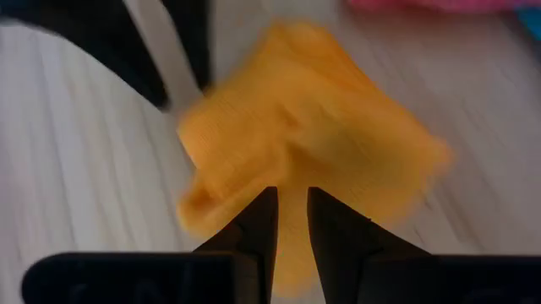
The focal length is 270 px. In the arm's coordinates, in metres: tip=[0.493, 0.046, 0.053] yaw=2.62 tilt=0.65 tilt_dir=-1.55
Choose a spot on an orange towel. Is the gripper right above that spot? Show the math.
Orange towel: at (296, 127)
Spot straight below the gripper: (323, 204)
Offset right in the image ≈ -0.002 m
Offset up in the image ≈ 0.034 m
Image right, in the arm's axes = (cos(yaw), sin(yaw)) = (cos(2.62), sin(2.62)) = (-0.867, 0.498)
Image up, in the arm's axes = (-sin(yaw), cos(yaw)) = (-0.498, -0.867)
Move = offset right * image right + offset up * image up = -0.002 * (-0.867, 0.498) + 0.034 * (-0.498, -0.867) = (-0.015, -0.030) m
Goal = tip + move = (0.493, 0.046) + (-0.015, -0.030) = (0.478, 0.016) m
Length of the move = sqrt((-0.015)^2 + (-0.030)^2) = 0.034 m
Lined up (within 0.02 m)? 0.034 >= 0.02, so no
